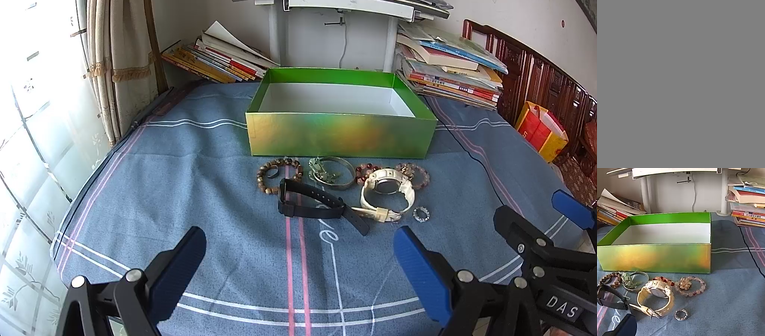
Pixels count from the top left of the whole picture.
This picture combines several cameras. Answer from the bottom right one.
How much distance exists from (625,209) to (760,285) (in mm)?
560

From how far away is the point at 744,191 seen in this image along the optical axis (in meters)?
0.449

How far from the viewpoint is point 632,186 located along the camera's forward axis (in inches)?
27.77

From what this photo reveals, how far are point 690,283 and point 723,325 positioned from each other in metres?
0.107

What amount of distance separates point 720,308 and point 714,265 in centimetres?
12.4

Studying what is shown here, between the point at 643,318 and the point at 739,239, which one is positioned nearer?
the point at 643,318

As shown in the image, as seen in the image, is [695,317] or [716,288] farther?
[716,288]

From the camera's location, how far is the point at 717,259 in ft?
1.215

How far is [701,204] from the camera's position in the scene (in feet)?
2.374

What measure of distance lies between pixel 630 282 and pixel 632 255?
59mm

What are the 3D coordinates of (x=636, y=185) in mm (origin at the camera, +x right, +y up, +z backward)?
(-224, 327, -701)

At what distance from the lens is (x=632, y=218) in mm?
506

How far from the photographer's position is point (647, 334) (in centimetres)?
21.7

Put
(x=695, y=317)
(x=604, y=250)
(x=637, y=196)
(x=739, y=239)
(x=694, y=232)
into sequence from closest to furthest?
(x=695, y=317), (x=604, y=250), (x=739, y=239), (x=694, y=232), (x=637, y=196)

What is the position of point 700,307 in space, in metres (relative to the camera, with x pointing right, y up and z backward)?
(0.033, -0.096, -0.255)

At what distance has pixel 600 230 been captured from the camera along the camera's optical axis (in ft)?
2.085

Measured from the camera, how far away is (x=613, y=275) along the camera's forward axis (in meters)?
0.350
